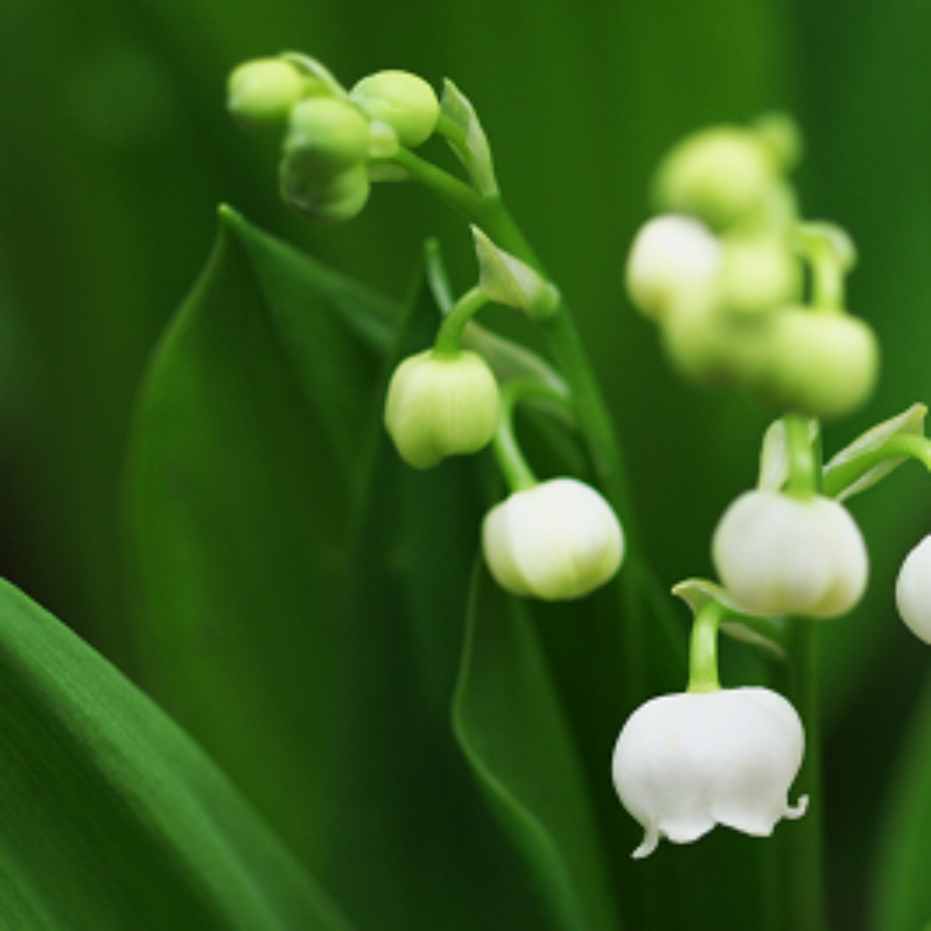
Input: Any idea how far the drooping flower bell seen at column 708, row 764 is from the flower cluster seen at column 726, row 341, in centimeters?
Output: around 1.7 cm
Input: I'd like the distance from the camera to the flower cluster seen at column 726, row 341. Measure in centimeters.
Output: around 11.4 cm
